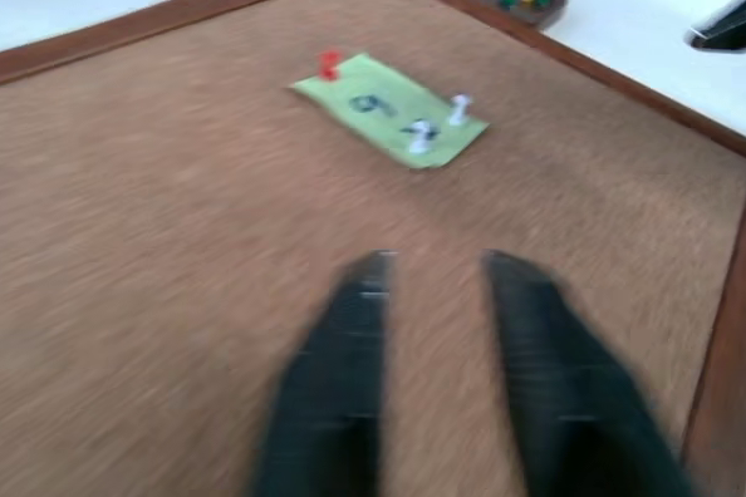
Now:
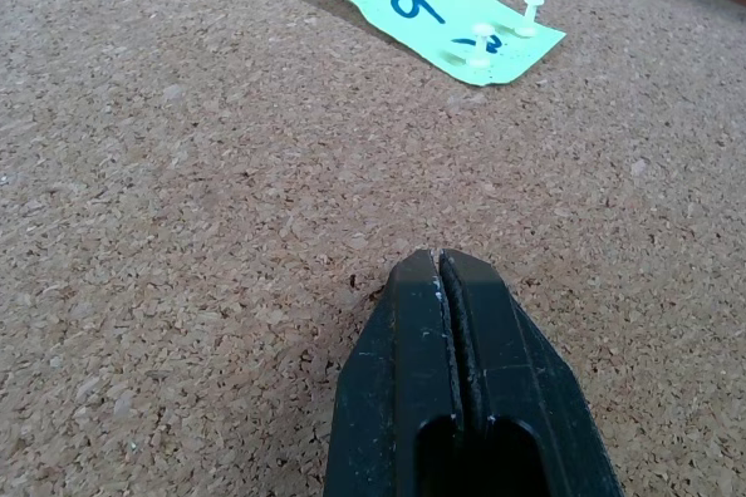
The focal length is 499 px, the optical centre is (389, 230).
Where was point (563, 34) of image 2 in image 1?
[486, 124]
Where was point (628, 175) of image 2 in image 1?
[526, 238]
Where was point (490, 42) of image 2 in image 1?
[428, 131]
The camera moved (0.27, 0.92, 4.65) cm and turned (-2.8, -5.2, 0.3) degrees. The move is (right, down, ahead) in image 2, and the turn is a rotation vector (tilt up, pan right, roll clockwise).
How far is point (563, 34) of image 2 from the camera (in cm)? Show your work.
In image 1: (486, 124)
Lens distortion: small
Corrected for the turn = (486, 124) rotated by (2.8, 5.2, -0.3) degrees = (535, 95)
Disparity in y = 95 - 34 = 61 px
Pixels from centre = 95 - 230 = -135 px
Depth = (focal length × move down - pixels from centre × move ahead) / disparity = (499 × 0.92 - (-135) × 4.65) / 61 = (459.08 - (-627.75)) / 61 = 1086.83 / 61 = 17.8 cm
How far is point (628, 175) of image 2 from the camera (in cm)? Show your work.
In image 1: (526, 238)
Lens distortion: small
Corrected for the turn = (526, 238) rotated by (2.8, 5.2, -0.3) degrees = (576, 213)
Disparity in x = 576 - 628 = -52 px
Pixels from centre = 576 - 389 = 187 px
Depth = (focal length × move right - pixels from centre × move ahead) / disparity = (499 × 0.27 - 187 × 4.65) / (-52) = (134.73 - 869.55) / (-52) = -734.82 / (-52) = 14.1 cm
